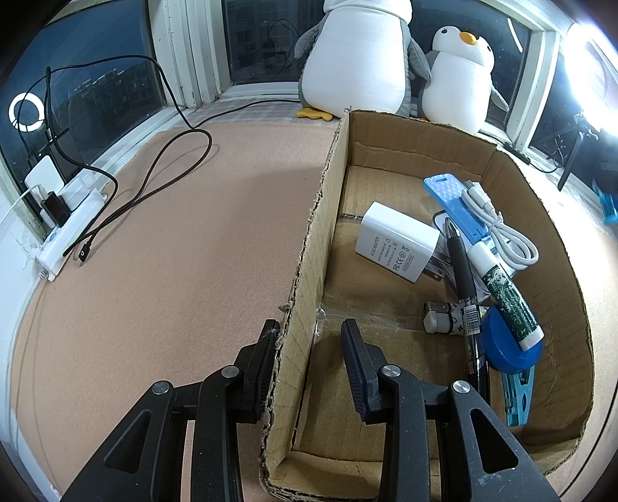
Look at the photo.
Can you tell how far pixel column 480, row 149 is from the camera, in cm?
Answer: 17.2 centimetres
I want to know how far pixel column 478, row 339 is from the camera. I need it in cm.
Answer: 10.1 centimetres
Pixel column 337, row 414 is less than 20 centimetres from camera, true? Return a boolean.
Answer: true
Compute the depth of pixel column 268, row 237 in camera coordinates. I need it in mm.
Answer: 176 millimetres
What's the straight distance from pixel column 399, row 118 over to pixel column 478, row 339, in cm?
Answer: 19.3 centimetres
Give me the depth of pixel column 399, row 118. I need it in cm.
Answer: 17.9 centimetres
